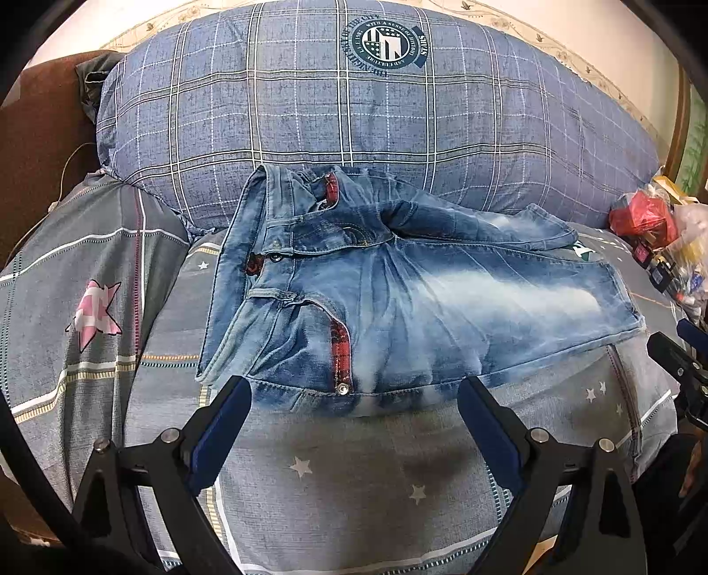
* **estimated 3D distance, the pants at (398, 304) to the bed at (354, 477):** 16.3 centimeters
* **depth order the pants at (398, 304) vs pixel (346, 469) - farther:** The pants at (398, 304)
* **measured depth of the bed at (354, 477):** 17.1 centimeters
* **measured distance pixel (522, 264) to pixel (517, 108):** 36.8 centimeters
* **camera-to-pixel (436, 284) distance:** 29.1 centimeters
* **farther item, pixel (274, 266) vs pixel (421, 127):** Pixel (421, 127)
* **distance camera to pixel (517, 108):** 37.0 centimeters
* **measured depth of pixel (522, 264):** 31.5 centimeters
